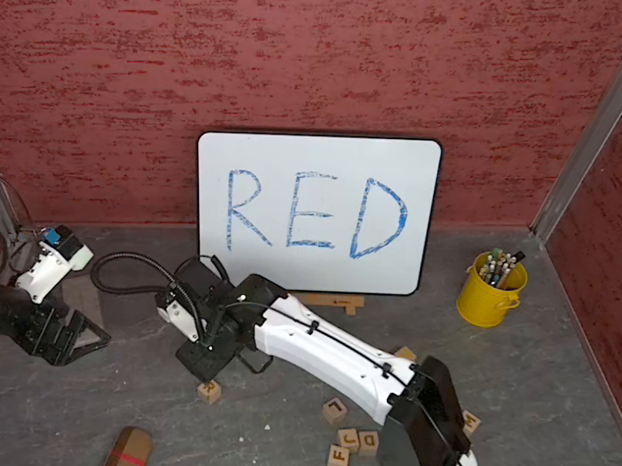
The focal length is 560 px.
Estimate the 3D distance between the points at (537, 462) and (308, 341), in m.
0.544
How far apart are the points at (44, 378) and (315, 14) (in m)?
0.775
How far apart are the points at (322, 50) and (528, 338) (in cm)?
65.5
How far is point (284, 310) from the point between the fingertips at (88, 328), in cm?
27.6
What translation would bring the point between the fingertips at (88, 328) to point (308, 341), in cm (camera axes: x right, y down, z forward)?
28.1, 0.4, -12.5
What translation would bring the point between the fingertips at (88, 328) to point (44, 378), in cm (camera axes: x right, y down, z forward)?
-15.3, 11.3, 25.4
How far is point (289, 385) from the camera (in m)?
0.991
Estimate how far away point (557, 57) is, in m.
0.960
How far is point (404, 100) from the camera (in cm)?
101.5
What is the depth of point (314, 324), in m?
0.629
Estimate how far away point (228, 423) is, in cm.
94.5
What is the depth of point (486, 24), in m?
0.911
